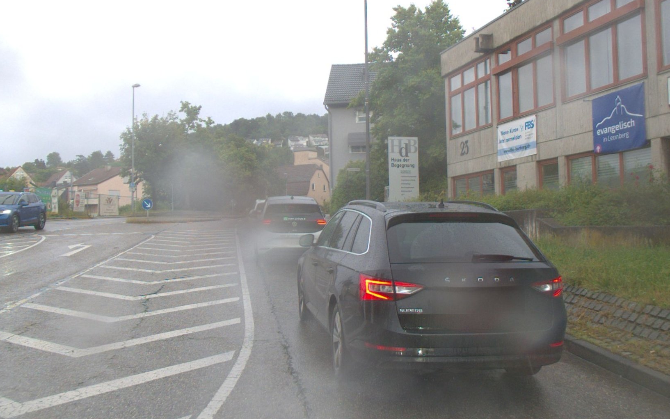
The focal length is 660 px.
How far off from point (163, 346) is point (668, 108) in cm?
1349

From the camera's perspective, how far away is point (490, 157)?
23.8 metres

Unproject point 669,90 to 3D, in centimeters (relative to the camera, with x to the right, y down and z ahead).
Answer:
(787, -266, 1559)

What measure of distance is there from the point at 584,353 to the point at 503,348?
0.52 meters

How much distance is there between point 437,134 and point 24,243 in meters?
18.0

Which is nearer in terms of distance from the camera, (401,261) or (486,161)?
(401,261)

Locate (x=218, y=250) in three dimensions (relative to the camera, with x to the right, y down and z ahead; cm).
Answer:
(-336, 114, 1914)

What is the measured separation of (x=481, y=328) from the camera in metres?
4.45

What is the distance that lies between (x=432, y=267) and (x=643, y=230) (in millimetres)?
11218

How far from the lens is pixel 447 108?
2708 cm

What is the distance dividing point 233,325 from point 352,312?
150 inches

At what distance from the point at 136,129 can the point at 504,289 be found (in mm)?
54699

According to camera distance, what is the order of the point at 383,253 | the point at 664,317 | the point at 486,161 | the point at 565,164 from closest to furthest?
the point at 383,253 → the point at 664,317 → the point at 565,164 → the point at 486,161

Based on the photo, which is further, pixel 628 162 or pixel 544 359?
pixel 628 162

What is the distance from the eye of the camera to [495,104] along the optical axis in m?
23.3

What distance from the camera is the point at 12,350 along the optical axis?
6.71m

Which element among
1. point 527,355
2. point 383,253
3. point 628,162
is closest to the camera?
point 527,355

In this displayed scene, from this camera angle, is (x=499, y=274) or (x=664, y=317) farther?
(x=664, y=317)

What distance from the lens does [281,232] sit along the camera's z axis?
1489 cm

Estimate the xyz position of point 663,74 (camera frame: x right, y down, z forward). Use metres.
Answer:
(7.82, -3.07, 15.75)

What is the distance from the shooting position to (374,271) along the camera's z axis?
4.56 metres

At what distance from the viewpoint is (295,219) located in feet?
49.2

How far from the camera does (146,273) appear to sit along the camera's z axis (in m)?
13.8
